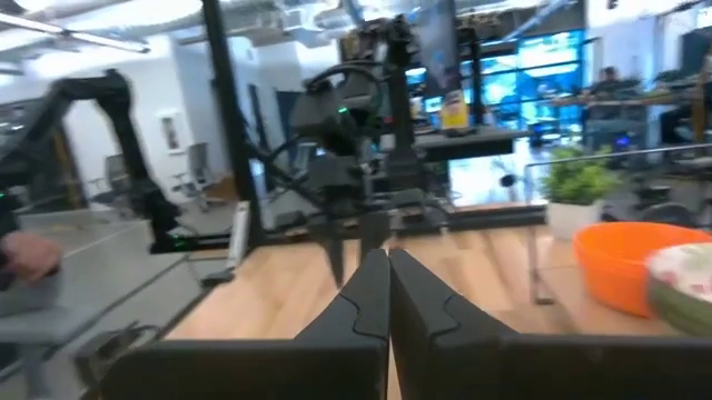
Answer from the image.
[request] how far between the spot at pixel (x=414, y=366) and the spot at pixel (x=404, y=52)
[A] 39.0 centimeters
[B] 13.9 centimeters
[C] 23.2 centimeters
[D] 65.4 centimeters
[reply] D
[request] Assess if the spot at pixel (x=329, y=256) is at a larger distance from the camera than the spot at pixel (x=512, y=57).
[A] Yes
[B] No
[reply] B
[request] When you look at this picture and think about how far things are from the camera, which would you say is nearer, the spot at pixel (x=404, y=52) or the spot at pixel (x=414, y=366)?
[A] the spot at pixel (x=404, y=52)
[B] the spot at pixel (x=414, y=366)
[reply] B
